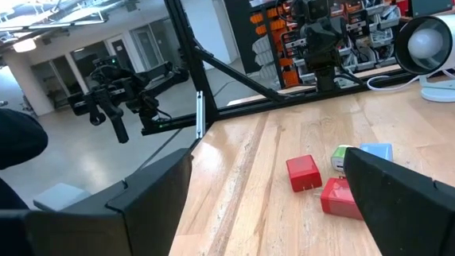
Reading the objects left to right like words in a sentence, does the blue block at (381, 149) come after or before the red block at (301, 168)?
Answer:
After
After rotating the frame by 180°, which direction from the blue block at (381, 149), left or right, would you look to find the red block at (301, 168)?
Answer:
Right
